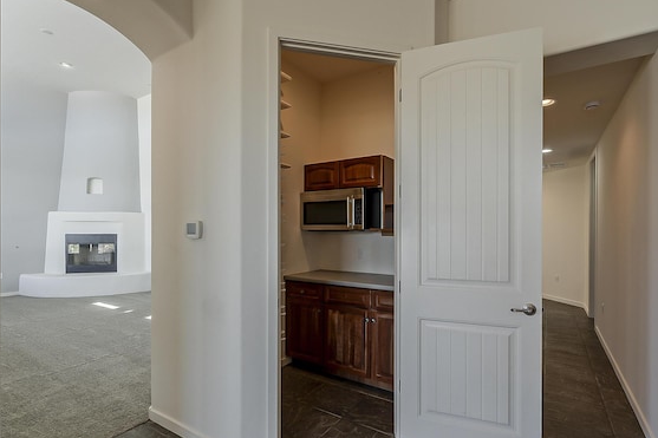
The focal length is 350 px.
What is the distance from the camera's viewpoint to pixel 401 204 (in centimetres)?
202

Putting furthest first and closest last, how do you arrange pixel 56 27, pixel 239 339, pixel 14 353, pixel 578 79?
1. pixel 56 27
2. pixel 14 353
3. pixel 578 79
4. pixel 239 339

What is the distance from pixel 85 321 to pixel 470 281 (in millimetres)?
5379

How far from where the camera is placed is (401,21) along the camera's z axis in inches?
81.3

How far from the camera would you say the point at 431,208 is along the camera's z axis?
6.32ft

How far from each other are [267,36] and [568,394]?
333cm

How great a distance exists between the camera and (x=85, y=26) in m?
4.77

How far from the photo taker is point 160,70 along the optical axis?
2.34m

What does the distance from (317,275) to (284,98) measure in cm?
177

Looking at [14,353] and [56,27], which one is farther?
[56,27]

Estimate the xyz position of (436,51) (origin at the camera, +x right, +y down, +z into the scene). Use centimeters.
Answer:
(60, -93, 194)

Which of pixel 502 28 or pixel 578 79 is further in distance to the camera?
pixel 578 79

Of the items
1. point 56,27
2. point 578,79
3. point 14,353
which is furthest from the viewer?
point 56,27

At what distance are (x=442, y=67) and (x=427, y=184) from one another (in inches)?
25.6

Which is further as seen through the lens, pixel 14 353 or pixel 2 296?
pixel 2 296

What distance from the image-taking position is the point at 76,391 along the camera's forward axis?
2801 millimetres

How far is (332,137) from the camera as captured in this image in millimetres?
3812

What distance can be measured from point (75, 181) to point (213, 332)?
7.60 m

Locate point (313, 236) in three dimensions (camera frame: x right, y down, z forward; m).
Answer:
(-0.16, 0.19, 3.69)

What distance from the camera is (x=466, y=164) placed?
1.86 meters

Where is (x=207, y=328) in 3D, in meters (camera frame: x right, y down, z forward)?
(-0.71, 0.64, 2.03)

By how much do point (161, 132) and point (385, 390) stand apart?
252 cm

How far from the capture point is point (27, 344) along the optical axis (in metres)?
4.00
